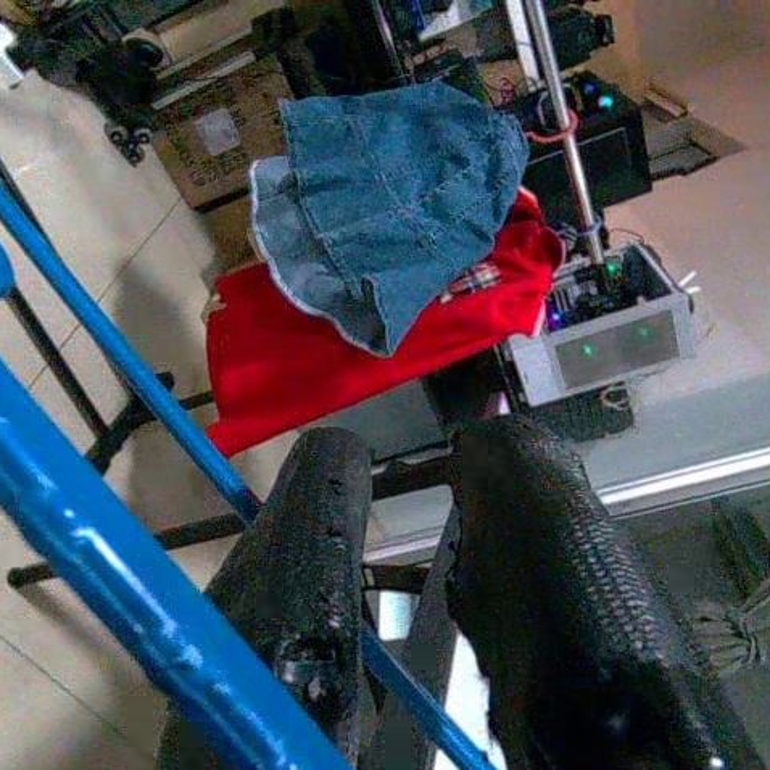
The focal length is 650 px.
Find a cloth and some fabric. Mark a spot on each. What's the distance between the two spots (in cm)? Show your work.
Cloth: pixel (389, 197), depth ≈ 90.0 cm
Fabric: pixel (285, 371), depth ≈ 94.6 cm
Difference across the image ≈ 28.2 cm
Depth difference = 94.6 - 90.0 = 4.6 cm
Total distance = √(difference across the image² + depth difference²) = √(28.2² + 4.6²) = 28.6 cm
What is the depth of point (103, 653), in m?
0.938
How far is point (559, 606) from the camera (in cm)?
6.2
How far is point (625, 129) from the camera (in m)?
1.259
